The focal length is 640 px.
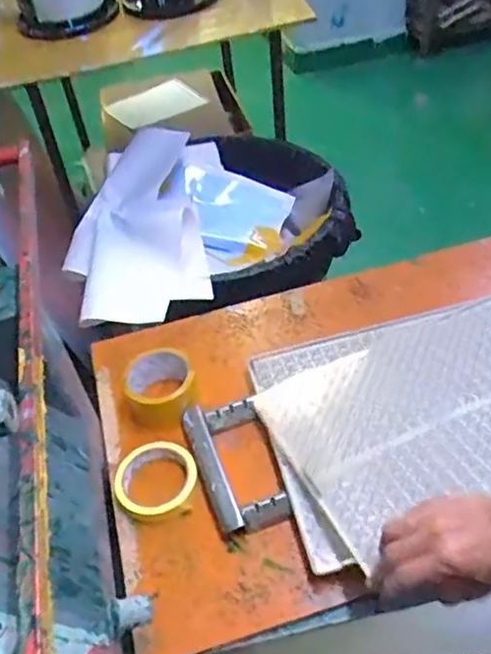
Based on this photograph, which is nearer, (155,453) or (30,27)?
(155,453)

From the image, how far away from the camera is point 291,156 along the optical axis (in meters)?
1.378

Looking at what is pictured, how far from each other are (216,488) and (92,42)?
42.51 inches

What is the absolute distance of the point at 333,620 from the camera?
0.641 m

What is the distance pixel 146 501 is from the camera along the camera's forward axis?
837mm

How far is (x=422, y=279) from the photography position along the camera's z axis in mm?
959

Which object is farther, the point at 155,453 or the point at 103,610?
the point at 155,453

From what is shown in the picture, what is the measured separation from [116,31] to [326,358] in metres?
0.967

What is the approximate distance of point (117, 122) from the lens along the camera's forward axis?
2.184 m

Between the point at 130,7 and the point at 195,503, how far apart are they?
1106 millimetres

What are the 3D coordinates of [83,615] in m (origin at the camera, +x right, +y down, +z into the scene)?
(-0.140, 0.248, 0.545)

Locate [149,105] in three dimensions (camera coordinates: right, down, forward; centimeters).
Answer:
(-33.1, -76.0, 221.0)

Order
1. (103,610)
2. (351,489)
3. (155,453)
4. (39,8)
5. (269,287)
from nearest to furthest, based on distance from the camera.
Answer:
(103,610) < (351,489) < (155,453) < (269,287) < (39,8)

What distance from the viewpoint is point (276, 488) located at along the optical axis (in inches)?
29.30

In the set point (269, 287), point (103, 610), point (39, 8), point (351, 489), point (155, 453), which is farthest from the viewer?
point (39, 8)

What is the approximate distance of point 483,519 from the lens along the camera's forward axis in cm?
53.0

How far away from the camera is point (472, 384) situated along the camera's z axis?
75.7 cm

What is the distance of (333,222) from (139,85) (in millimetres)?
1332

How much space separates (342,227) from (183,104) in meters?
1.239

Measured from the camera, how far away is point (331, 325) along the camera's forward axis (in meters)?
0.943

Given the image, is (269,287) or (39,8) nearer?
(269,287)

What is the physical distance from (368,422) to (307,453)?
85 millimetres

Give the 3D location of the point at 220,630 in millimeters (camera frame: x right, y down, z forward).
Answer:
(-25, 309, 641)
